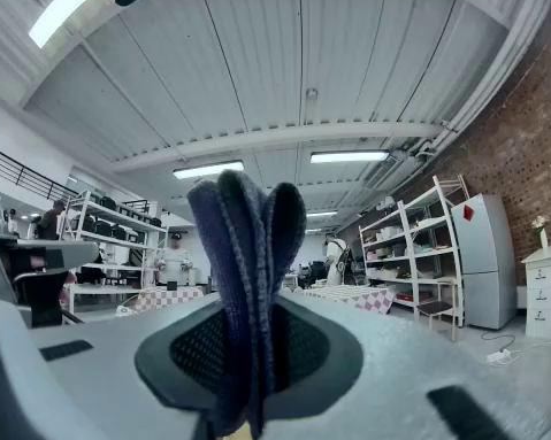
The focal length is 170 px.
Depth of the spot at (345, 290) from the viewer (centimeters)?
184 cm
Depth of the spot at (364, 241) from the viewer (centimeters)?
479 cm
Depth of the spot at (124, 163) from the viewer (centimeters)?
226 cm
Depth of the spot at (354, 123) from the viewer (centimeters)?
215 cm
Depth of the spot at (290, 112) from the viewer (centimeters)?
195 cm
